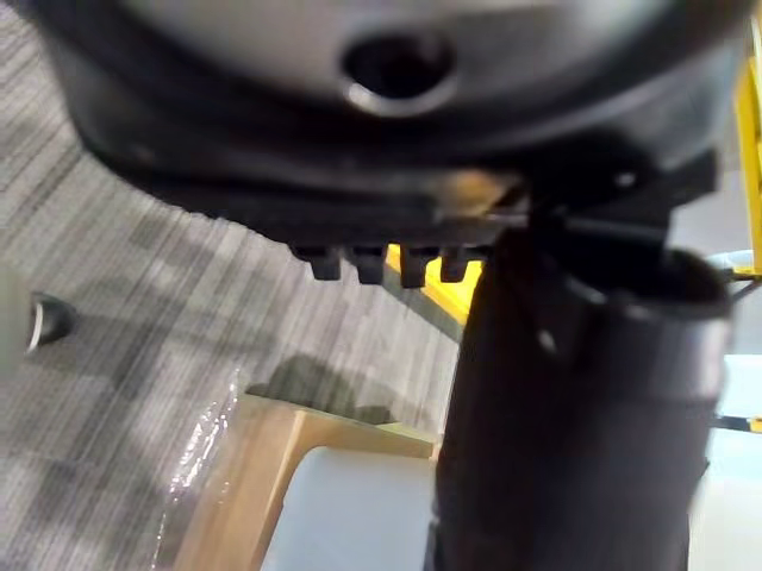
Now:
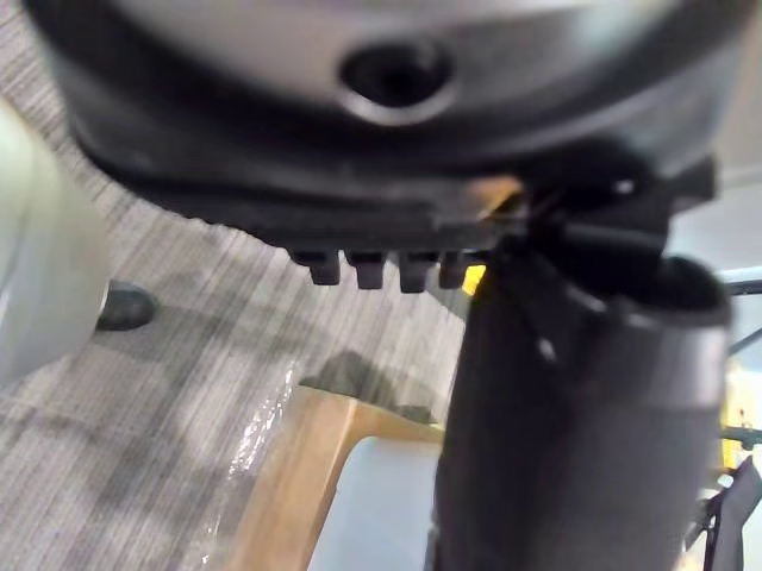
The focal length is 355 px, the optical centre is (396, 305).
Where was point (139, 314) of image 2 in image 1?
[55, 326]
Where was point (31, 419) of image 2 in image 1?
out of view
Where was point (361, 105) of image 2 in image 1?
moved
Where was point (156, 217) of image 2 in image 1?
[72, 218]
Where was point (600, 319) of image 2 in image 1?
on the gripper
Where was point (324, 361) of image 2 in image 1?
[273, 366]
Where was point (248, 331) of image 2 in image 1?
[185, 339]
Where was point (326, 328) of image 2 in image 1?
[275, 332]
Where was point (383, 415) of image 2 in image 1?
[335, 423]
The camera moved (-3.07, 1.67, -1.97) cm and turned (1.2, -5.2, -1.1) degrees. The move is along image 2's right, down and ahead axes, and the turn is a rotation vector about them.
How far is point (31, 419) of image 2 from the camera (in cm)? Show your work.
Same point in image 1: out of view, so can't triangulate
Depth by eye ≈ 47.0 cm
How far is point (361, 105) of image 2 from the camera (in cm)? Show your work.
Same point in image 1: it moved, so can't triangulate
Depth by eye ≈ 4.7 cm
